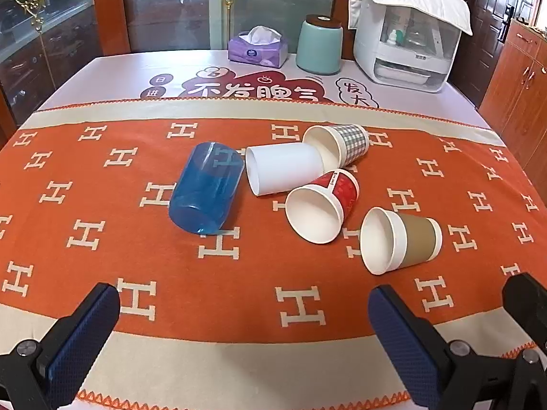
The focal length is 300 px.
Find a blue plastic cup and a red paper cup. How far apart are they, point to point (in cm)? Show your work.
Blue plastic cup: at (205, 188), depth ≈ 33.7 cm
Red paper cup: at (318, 207), depth ≈ 33.1 cm
Offset across the image ≈ 13.0 cm
Depth offset = 33.7 - 33.1 = 0.6 cm
Total distance = √(offset across the image² + depth offset²) = √(13.0² + 0.6²) = 13.0 cm
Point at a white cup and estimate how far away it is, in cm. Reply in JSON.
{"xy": [275, 166], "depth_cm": 36.7}
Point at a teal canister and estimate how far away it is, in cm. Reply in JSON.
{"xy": [320, 43], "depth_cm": 62.4}
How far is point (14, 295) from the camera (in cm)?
27.5
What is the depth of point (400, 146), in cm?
49.2
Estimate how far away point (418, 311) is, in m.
0.284
